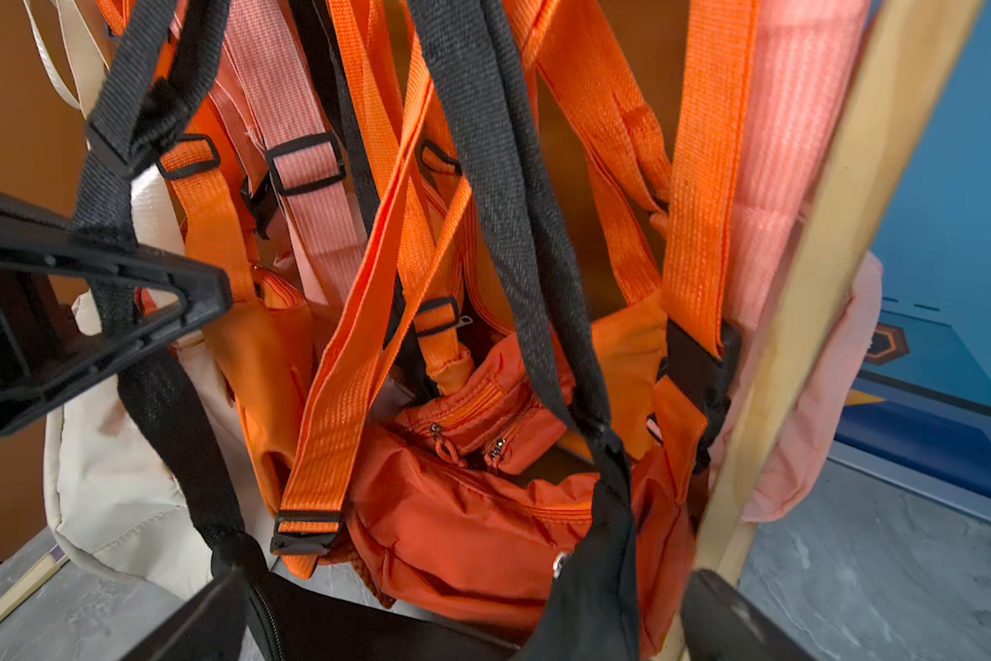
Aligning the claw with the pink strap near (264,57) in the gripper's frame takes twelve centimetres left and eleven centimetres up.
The pink strap near (264,57) lies ahead of the gripper tips, along the gripper axis, by twenty-three centimetres.
